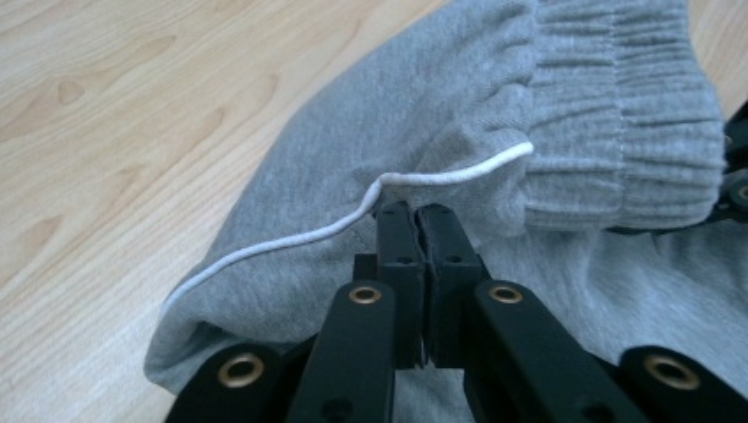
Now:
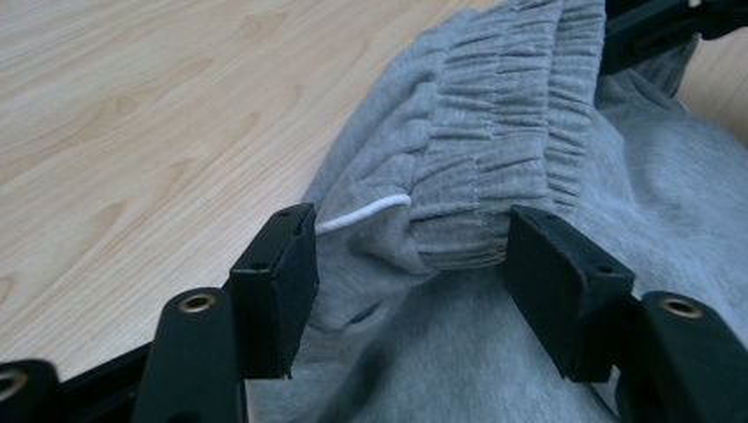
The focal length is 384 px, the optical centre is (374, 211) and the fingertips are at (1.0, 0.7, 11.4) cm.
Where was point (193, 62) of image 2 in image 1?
[152, 39]
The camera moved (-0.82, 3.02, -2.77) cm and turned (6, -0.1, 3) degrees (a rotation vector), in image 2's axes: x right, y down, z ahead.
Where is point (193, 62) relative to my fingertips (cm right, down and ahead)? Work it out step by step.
Same point in image 1: (152, 39)
Lens distortion: small
Corrected for the turn = (152, 39) rotated by (-6, 0.1, -3) degrees = (154, 97)
Disparity in x = 154 - 193 = -39 px
Pixels from centre = 154 - 374 = -220 px
Depth = (focal length * move right - pixels from centre * move ahead) / disparity = (384 * (-0.82) - (-220) * (-2.77)) / (-39) = (-314.88 - 609.4) / (-39) = -924.28 / (-39) = 23.7 cm
Right of the camera ~ -11.3 cm
Down from the camera ~ -9.3 cm
From the fingertips = (right, down, depth) - fingertips = (-11.3, -9.3, 23.7) - (1.0, 0.7, 11.4) = (-12.3, -10.0, 12.3) cm
Between the fingers? no
